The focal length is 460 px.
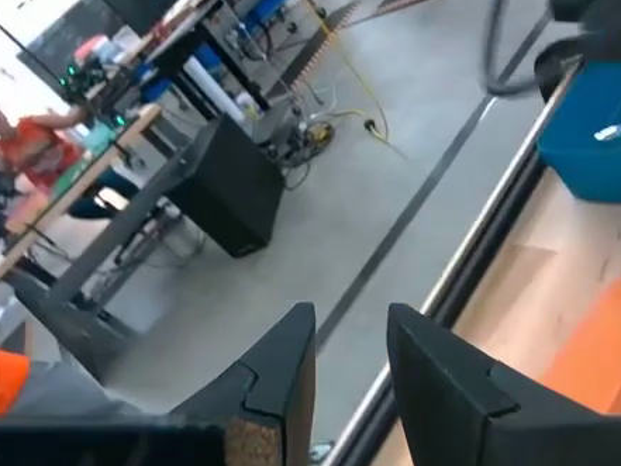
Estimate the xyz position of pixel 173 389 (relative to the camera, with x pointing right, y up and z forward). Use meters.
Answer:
(-0.641, -0.734, 2.121)

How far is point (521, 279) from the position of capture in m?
0.39

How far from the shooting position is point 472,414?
0.06m

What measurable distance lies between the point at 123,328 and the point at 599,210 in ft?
9.73

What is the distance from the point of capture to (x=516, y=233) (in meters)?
0.42

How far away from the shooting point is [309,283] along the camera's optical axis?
201.7 centimetres

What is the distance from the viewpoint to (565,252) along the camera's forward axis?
1.235 feet

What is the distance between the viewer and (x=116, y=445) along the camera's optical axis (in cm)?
3.5

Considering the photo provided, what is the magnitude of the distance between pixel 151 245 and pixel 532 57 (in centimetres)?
242.1

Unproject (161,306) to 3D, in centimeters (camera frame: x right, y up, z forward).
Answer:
(-91.0, -44.7, 277.0)

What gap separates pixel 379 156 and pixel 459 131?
1.448ft

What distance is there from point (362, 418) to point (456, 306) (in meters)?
0.13

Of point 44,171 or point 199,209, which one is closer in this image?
point 199,209

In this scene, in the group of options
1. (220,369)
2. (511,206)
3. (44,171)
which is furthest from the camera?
(44,171)

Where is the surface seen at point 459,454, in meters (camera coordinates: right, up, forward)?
(0.022, -0.033, 0.067)

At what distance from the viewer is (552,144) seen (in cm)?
39.5

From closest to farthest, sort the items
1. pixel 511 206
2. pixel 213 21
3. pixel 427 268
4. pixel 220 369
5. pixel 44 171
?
1. pixel 511 206
2. pixel 427 268
3. pixel 220 369
4. pixel 44 171
5. pixel 213 21

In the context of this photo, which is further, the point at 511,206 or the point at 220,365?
the point at 220,365

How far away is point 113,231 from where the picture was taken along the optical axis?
8.001ft

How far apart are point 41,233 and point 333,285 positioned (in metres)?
1.55

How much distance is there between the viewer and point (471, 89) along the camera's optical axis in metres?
2.23

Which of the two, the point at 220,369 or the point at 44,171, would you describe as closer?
the point at 220,369

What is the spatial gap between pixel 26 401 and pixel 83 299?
1.99 metres
